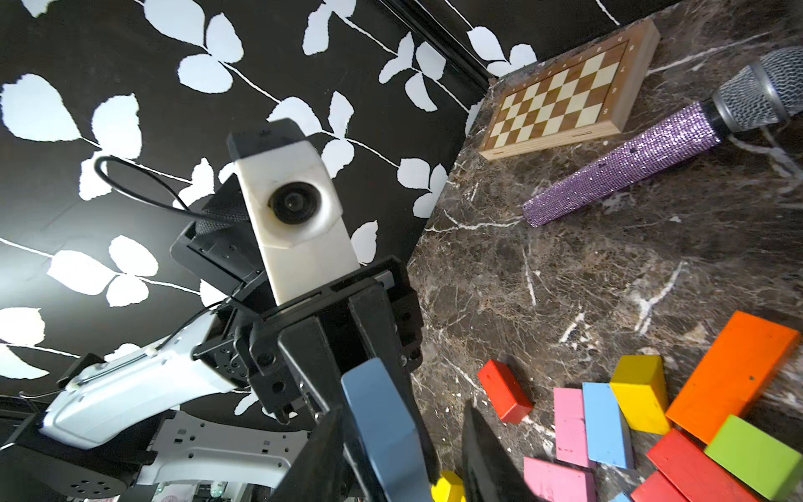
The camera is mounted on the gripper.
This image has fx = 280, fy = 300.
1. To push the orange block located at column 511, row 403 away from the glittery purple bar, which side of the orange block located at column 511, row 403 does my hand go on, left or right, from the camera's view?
right
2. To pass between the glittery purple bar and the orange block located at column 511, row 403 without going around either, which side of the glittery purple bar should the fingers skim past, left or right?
left
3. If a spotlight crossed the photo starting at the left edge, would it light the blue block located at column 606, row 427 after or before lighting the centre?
after
